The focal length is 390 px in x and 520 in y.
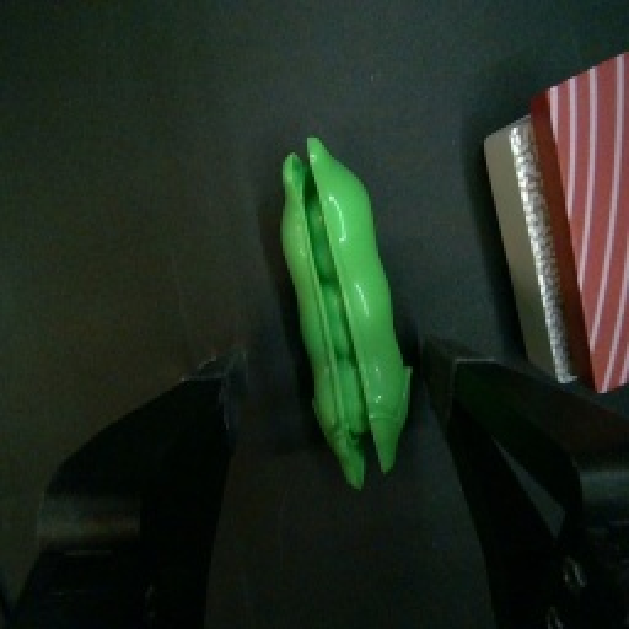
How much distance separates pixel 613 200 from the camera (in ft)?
0.399

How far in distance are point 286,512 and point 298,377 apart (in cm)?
4.7

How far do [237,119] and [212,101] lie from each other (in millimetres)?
11

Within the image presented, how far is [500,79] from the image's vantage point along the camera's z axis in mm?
155

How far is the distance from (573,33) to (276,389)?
0.535 feet

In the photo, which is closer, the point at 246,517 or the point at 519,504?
the point at 519,504

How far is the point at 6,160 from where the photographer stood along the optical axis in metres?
0.151

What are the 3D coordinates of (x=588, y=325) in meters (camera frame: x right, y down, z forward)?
(0.090, 0.003, 0.126)

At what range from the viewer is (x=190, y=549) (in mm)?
101

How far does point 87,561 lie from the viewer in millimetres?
69

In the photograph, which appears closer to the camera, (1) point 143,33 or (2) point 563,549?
(2) point 563,549

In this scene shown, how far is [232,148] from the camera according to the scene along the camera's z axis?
6.05 inches

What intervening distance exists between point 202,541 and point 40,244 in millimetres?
117

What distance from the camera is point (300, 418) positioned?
6.57 inches

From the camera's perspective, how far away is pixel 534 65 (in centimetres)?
15.5

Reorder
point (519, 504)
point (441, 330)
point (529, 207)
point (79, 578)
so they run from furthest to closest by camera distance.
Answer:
point (441, 330) > point (529, 207) > point (519, 504) > point (79, 578)

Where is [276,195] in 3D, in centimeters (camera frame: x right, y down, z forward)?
(-1.6, -3.5, 15.6)

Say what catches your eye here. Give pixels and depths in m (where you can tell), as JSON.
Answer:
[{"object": "peas", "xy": [342, 308], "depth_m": 0.133}, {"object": "red-striped block", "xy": [563, 210]}]
